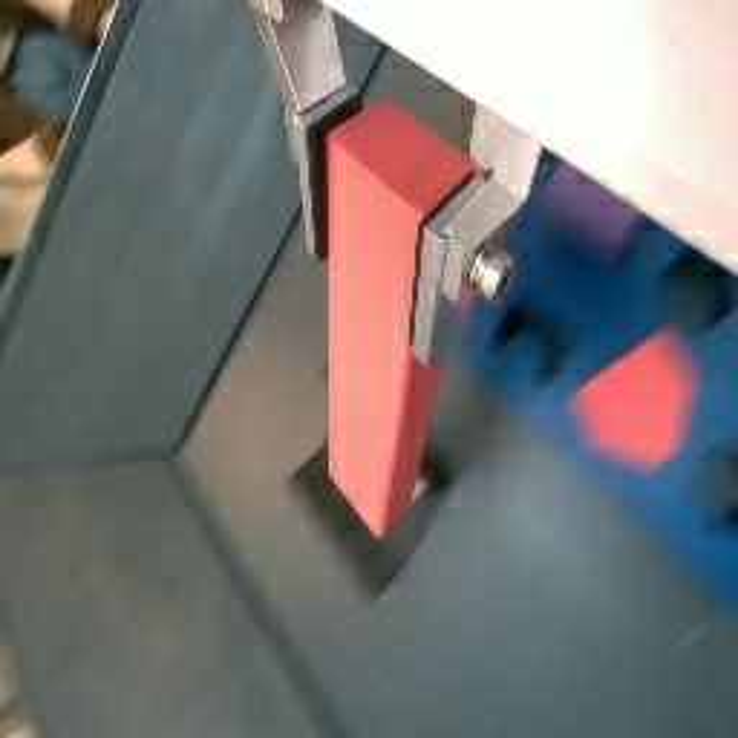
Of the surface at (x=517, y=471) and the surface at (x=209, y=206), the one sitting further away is the surface at (x=209, y=206).
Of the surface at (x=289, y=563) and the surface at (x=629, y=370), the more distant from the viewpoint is the surface at (x=289, y=563).
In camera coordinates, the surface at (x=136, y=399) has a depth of 53 centimeters.
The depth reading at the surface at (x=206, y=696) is 44 centimeters.
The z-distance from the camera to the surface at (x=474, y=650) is 39 centimeters.
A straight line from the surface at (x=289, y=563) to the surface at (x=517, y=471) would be 25 centimeters long.
